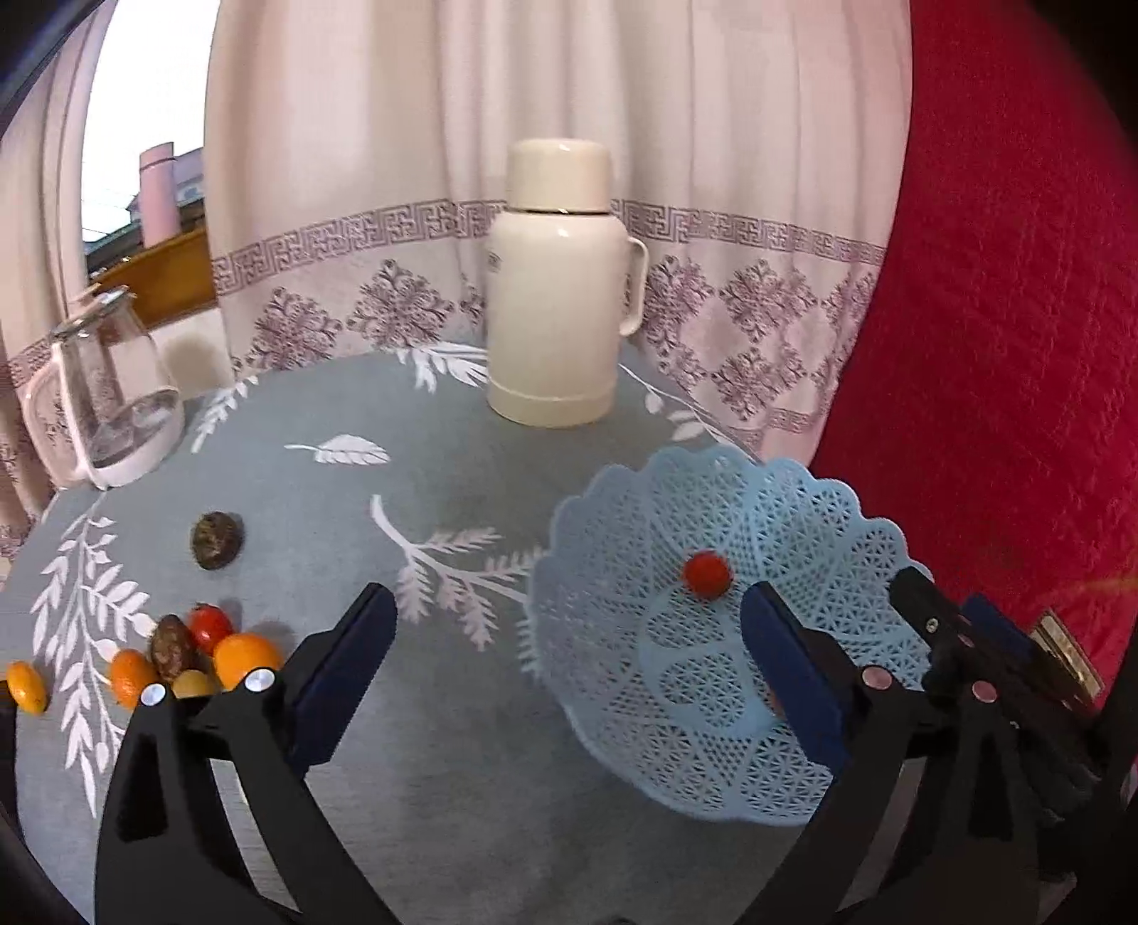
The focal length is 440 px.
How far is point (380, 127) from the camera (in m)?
0.375
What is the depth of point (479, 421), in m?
0.390
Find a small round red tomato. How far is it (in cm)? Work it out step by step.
Position in the image: (705, 573)
Opposite edges: (690, 592), (725, 557)
Size in the image = √((725 - 690)² + (592 - 557)²) = 49 px
Physical size ≈ 2.8 cm
Distance = focal length · physical size / size in the image = 440 · 2.8 / 49 = 25.1 cm
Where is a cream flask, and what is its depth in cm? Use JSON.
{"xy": [560, 285], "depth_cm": 32.2}
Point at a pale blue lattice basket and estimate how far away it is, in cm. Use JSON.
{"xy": [711, 684], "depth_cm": 19.2}
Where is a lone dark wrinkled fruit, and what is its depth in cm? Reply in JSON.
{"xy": [216, 539], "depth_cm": 22.5}
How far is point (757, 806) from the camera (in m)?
0.111
